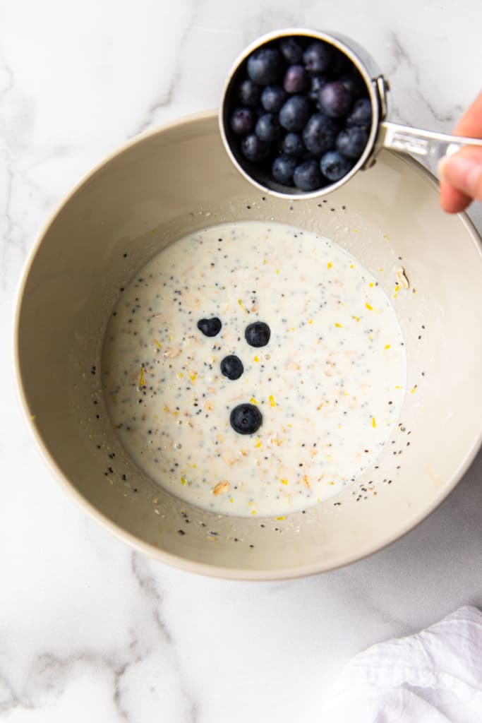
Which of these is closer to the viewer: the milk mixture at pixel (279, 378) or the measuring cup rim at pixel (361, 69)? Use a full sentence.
Of the milk mixture at pixel (279, 378) and the measuring cup rim at pixel (361, 69), the shallower in depth is the measuring cup rim.
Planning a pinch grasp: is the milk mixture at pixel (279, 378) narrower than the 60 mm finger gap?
no
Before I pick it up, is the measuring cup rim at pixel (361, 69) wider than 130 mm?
no
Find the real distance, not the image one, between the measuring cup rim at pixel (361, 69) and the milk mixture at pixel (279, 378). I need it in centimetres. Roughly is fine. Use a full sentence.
Going straight from the measuring cup rim at pixel (361, 69) to the milk mixture at pixel (279, 378) covers 19 cm.
